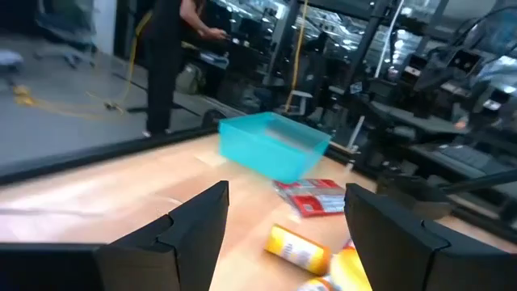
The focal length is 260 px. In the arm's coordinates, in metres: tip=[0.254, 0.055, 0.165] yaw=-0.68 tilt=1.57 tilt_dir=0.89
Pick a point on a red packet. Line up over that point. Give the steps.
Red packet: pixel (315, 196)
Going straight down, the gripper lands: below the image
Error right in the image ≈ 0.143 m
Error up in the image ≈ 0.321 m
Image right, in the arm's axes = (cos(yaw), sin(yaw)) = (cos(-0.68), sin(-0.68)) = (0.778, -0.629)
Image up, in the arm's axes = (-sin(yaw), cos(yaw)) = (0.629, 0.778)
Move = error right * image right + error up * image up = 0.143 * (0.778, -0.629) + 0.321 * (0.629, 0.778) = (0.313, 0.160) m
Target = tip + move = (0.254, 0.055) + (0.313, 0.160) = (0.567, 0.215) m
Length of the move = sqrt(0.313^2 + 0.160^2) = 0.352 m
Lined up before the move (within 0.02 m)? 0.352 >= 0.02, so no
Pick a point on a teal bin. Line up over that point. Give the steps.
Teal bin: pixel (275, 145)
Going straight down, the gripper lands: below the image
Error right in the image ≈ 0.046 m
Error up in the image ≈ 0.355 m
Image right, in the arm's axes = (cos(yaw), sin(yaw)) = (cos(-0.68), sin(-0.68)) = (0.778, -0.629)
Image up, in the arm's axes = (-sin(yaw), cos(yaw)) = (0.629, 0.778)
Move = error right * image right + error up * image up = 0.046 * (0.778, -0.629) + 0.355 * (0.629, 0.778) = (0.259, 0.247) m
Target = tip + move = (0.254, 0.055) + (0.259, 0.247) = (0.513, 0.302) m
Length of the move = sqrt(0.259^2 + 0.247^2) = 0.358 m
Lined up before the move (within 0.02 m)? 0.358 >= 0.02, so no
